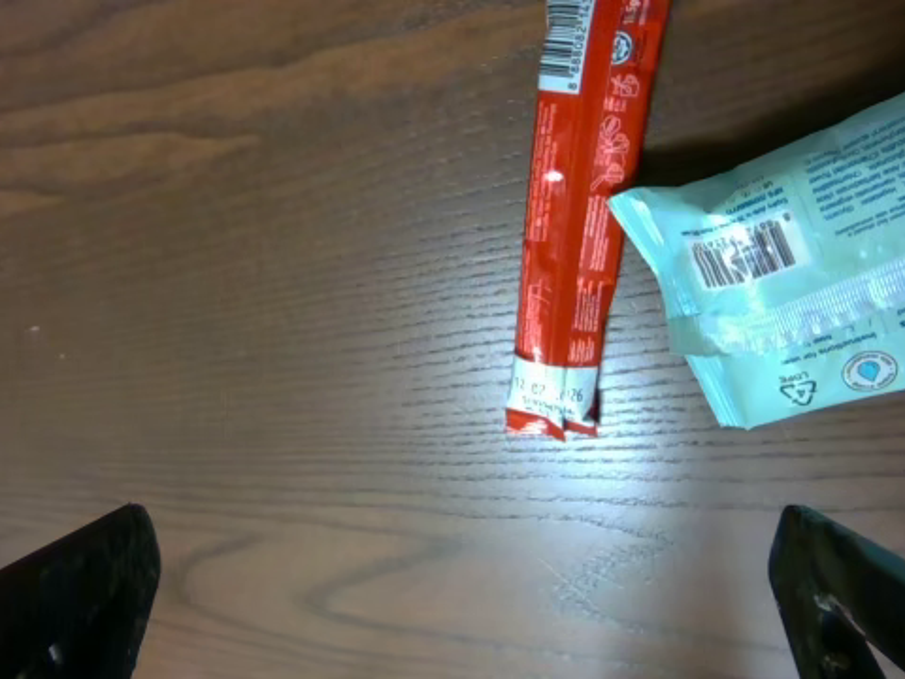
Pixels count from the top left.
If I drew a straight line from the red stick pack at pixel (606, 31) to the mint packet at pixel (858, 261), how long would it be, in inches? 3 in
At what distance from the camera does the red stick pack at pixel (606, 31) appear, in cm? 15 cm
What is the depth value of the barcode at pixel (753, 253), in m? 0.16 m
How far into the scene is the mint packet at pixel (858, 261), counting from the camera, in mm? 149 mm
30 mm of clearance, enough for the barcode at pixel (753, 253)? yes
